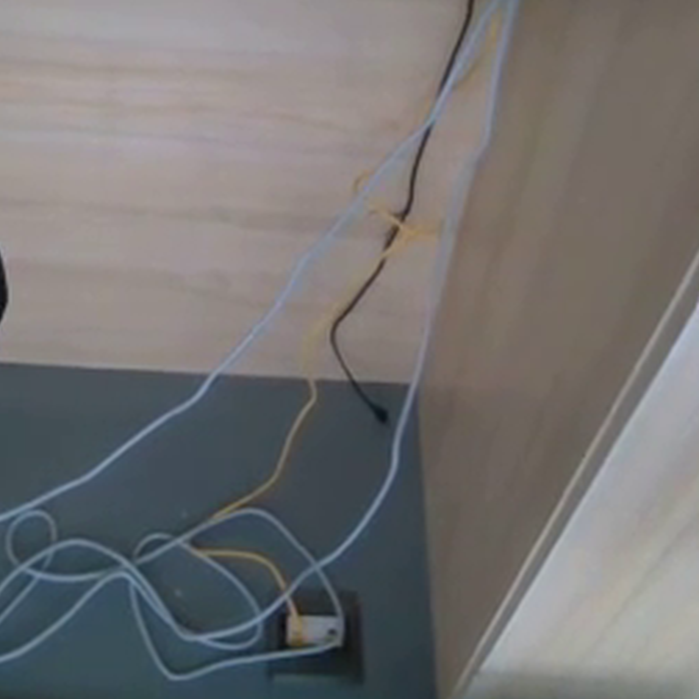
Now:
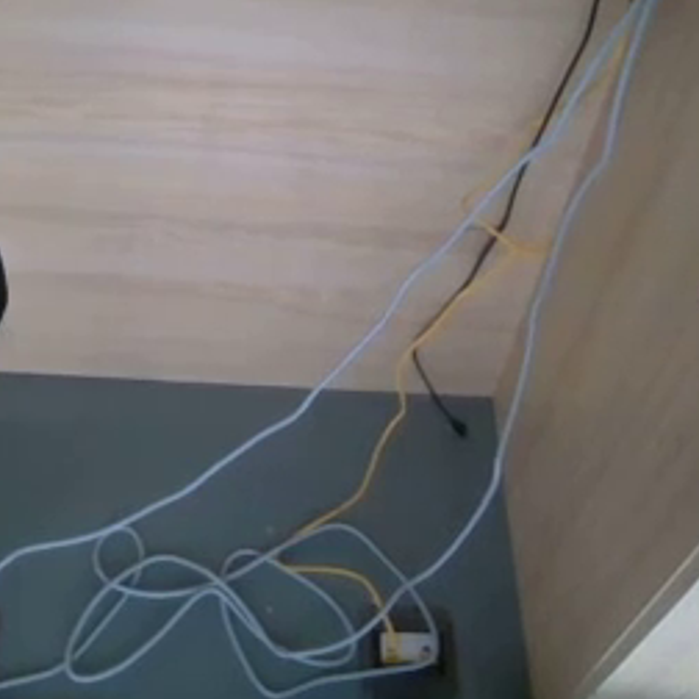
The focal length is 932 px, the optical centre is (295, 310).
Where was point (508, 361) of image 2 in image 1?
[418, 346]
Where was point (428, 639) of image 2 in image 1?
[334, 622]
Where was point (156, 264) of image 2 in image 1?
[68, 250]
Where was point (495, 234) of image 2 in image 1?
[393, 217]
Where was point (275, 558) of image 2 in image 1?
[187, 542]
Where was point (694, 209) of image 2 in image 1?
[552, 186]
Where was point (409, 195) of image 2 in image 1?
[310, 179]
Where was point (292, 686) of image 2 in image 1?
[196, 668]
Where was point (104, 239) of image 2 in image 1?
[14, 225]
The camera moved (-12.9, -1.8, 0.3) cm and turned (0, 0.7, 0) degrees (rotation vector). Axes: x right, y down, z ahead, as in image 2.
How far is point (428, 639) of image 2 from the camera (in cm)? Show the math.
Same point in image 1: (334, 622)
Lens distortion: small
Without the rotation = (334, 622) rotated by (0, -0.7, 0) degrees = (323, 622)
Disparity in x = 323 - 428 = -105 px
Pixels from centre = 323 - 295 = 28 px
Depth = (focal length * move right - pixels from centre * move ahead) / disparity = (932 * (-12.9) - 28 * 0.3) / (-105) = (-12022.8 - 8.4) / (-105) = -12031.2 / (-105) = 114.6 cm
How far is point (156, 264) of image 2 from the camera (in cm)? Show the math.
Same point in image 1: (68, 250)
Lens distortion: small
Without the rotation = (68, 250) rotated by (0, -0.7, 0) degrees = (56, 250)
Disparity in x = 56 - 156 = -100 px
Pixels from centre = 56 - 295 = -239 px
Depth = (focal length * move right - pixels from centre * move ahead) / disparity = (932 * (-12.9) - (-239) * 0.3) / (-100) = (-12022.8 - (-71.7)) / (-100) = -11951.1 / (-100) = 119.5 cm
